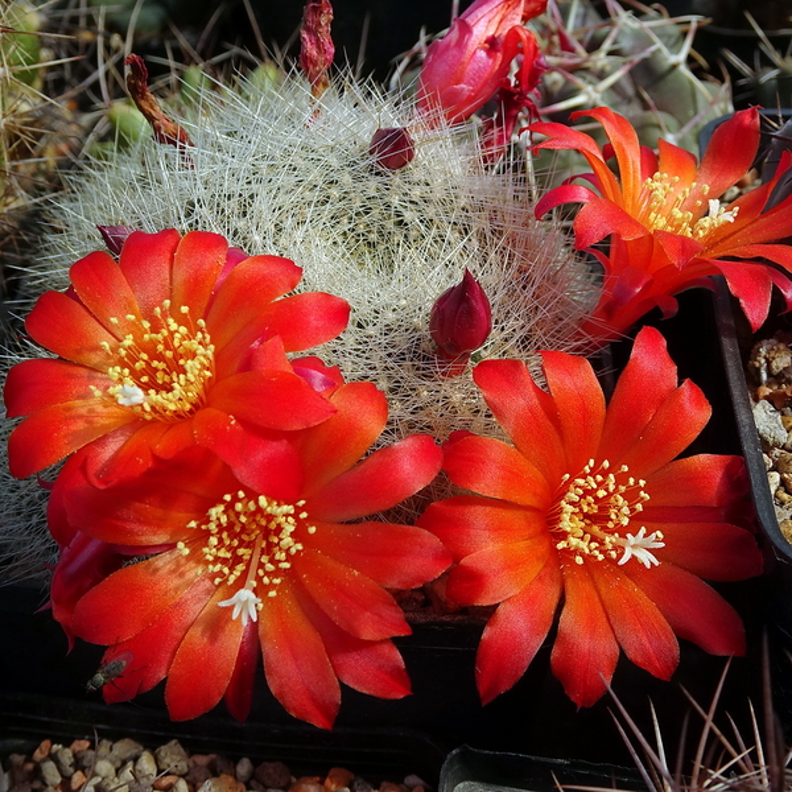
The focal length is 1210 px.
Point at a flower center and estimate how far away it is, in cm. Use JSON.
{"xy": [250, 547], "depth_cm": 13.3}
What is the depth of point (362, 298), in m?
0.15
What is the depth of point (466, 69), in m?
0.16
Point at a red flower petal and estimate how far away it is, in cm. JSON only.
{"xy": [297, 661], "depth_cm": 12.8}
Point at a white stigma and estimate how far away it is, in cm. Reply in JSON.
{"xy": [640, 547], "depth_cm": 13.5}
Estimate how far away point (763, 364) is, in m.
0.16
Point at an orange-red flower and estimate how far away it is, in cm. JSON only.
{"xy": [259, 565], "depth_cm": 13.4}
